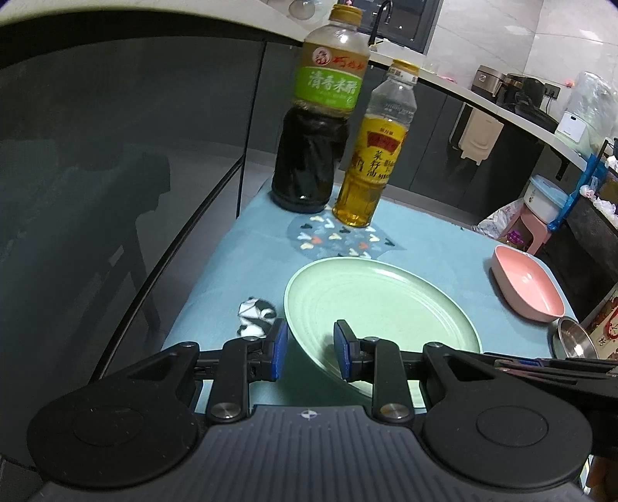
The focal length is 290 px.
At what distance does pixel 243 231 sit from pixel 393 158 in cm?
19.2

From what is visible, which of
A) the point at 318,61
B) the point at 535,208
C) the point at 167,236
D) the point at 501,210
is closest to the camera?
the point at 318,61

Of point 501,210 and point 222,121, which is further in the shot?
point 501,210

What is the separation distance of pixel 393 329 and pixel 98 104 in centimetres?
29.0

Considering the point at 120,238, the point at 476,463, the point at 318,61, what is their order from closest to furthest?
1. the point at 476,463
2. the point at 318,61
3. the point at 120,238

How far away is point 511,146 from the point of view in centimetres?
125.2

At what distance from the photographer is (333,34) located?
0.232m

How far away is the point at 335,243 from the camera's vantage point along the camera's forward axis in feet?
1.116

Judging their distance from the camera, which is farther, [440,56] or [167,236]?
[440,56]

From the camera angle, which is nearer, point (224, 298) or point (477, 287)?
point (224, 298)

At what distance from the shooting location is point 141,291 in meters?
0.332

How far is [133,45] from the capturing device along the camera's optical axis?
165mm

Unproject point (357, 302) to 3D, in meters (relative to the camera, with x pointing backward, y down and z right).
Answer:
(-0.202, 0.031, 0.035)

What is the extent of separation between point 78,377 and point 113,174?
208mm

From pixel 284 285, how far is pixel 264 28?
485 mm

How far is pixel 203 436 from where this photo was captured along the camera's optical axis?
52 mm

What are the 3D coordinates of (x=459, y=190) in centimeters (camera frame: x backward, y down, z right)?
(-149.9, -39.6, 87.8)

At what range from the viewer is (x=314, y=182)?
34.3 cm

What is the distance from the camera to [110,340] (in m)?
0.268

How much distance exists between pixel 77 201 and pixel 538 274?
0.623m

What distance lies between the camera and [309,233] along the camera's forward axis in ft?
1.125

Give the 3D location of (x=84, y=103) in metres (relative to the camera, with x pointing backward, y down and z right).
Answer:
(-0.147, -0.119, -0.172)

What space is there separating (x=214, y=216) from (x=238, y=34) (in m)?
0.374
